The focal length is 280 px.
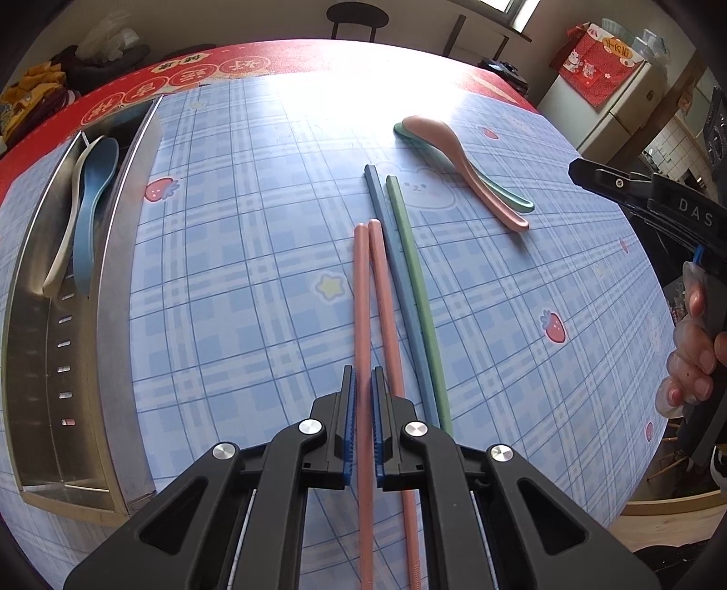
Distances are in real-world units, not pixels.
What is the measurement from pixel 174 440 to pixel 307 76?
0.364 m

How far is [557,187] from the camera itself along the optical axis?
0.881 feet

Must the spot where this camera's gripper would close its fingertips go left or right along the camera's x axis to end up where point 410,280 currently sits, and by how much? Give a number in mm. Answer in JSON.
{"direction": "right", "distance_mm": 28}

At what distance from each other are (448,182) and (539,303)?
0.120 metres

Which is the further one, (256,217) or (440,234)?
(440,234)

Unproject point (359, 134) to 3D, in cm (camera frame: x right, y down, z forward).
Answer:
(-0.2, -14.4, 20.9)

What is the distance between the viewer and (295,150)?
0.185 metres

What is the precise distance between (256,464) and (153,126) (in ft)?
0.782

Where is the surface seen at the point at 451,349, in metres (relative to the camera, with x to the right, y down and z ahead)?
(0.050, 0.026, 0.148)

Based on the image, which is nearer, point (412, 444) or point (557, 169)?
point (412, 444)

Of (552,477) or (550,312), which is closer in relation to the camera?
(552,477)

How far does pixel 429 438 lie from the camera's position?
0.074 metres

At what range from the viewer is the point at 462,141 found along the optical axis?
0.245 m

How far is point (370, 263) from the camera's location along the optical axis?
0.156 meters

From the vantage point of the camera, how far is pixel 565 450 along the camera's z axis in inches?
5.34

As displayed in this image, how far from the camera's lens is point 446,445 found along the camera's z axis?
0.230ft

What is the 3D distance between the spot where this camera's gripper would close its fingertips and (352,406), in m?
0.038

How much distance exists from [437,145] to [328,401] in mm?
210

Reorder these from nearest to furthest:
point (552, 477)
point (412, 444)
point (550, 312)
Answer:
point (412, 444) < point (552, 477) < point (550, 312)

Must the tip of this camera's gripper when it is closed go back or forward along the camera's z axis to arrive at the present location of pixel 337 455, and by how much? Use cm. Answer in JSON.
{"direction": "back", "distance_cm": 6.0}

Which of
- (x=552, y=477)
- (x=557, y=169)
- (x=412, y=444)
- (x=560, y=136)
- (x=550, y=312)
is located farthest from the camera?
(x=560, y=136)

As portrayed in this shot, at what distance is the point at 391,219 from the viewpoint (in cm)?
17.4

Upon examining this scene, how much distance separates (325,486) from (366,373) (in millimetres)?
68

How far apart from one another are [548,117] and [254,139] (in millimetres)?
1912

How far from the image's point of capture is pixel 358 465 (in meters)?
0.114

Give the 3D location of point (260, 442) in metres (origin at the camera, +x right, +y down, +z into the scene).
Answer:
(-0.045, 0.063, 0.109)

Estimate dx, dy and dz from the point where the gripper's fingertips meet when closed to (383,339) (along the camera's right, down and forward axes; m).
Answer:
(0.011, -0.016, 0.010)
